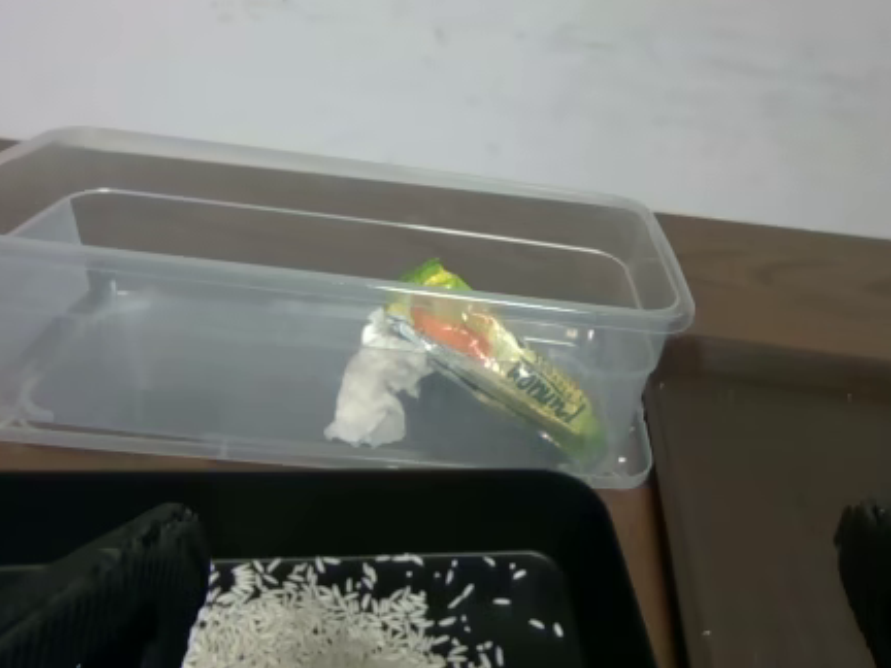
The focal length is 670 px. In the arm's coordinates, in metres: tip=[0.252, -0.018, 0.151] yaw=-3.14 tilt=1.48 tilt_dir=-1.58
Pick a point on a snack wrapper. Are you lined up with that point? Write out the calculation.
Snack wrapper: pixel (496, 351)
Where the gripper would land if lowered vertically: below the picture
Error right in the picture ≈ 0.004 m
Error up in the picture ≈ 0.163 m
Picture right, in the arm's axes = (cos(yaw), sin(yaw)) = (cos(-3.14), sin(-3.14)) = (-1.000, -0.002)
Picture up, in the arm's axes = (-sin(yaw), cos(yaw)) = (0.002, -1.000)
Move = error right × picture right + error up × picture up = 0.004 × (-1.000, -0.002) + 0.163 × (0.002, -1.000) = (-0.004, -0.163) m
Target = tip + move = (0.252, -0.018) + (-0.004, -0.163) = (0.248, -0.181) m
Length of the move = √((-0.004)² + (-0.163)²) = 0.163 m
Lined up (within 0.02 m)? 0.163 ≥ 0.02, so no
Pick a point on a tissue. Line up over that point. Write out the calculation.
Tissue: pixel (374, 392)
Where the gripper would land if lowered vertically: below the picture
Error right in the picture ≈ -0.045 m
Error up in the picture ≈ 0.164 m
Picture right, in the arm's axes = (cos(yaw), sin(yaw)) = (cos(-3.14), sin(-3.14)) = (-1.000, -0.002)
Picture up, in the arm's axes = (-sin(yaw), cos(yaw)) = (0.002, -1.000)
Move = error right × picture right + error up × picture up = -0.045 × (-1.000, -0.002) + 0.164 × (0.002, -1.000) = (0.045, -0.164) m
Target = tip + move = (0.252, -0.018) + (0.045, -0.164) = (0.297, -0.182) m
Length of the move = √(0.045² + (-0.164)²) = 0.170 m
Lined up before the move (within 0.02 m)? 0.170 ≥ 0.02, so no
